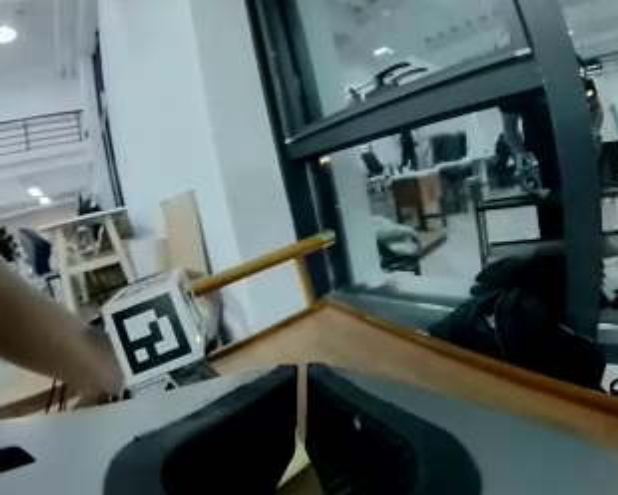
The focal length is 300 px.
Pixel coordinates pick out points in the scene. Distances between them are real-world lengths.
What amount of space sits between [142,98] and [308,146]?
46.59 inches

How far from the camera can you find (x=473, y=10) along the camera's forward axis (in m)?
0.589

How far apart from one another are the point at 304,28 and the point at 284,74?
0.234 m

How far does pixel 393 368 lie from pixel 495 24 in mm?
798

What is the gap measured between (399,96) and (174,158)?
1037mm

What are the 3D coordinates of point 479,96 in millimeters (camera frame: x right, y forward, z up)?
(387, 579, 333)

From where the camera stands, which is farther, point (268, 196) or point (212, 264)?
point (212, 264)

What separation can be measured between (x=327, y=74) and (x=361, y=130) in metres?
0.376

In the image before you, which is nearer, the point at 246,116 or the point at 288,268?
the point at 246,116

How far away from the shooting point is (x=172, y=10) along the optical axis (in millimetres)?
953

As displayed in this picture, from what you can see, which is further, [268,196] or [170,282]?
[268,196]

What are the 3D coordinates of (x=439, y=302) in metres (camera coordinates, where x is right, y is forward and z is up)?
(0.441, 0.979, -0.189)

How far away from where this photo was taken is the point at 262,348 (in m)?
0.506

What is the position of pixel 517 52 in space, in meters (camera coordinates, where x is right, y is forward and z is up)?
(0.434, 0.476, 0.391)

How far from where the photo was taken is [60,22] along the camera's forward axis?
3506 millimetres

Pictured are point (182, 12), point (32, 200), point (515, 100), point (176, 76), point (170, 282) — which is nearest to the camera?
point (170, 282)

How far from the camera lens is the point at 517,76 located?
0.501 m

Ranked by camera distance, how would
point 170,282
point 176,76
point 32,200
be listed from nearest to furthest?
point 170,282
point 176,76
point 32,200

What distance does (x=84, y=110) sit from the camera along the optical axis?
4755 mm

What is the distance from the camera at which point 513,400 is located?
0.835 feet

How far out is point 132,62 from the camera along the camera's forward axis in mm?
1534

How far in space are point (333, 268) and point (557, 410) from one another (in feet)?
3.556

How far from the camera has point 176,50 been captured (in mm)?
1001
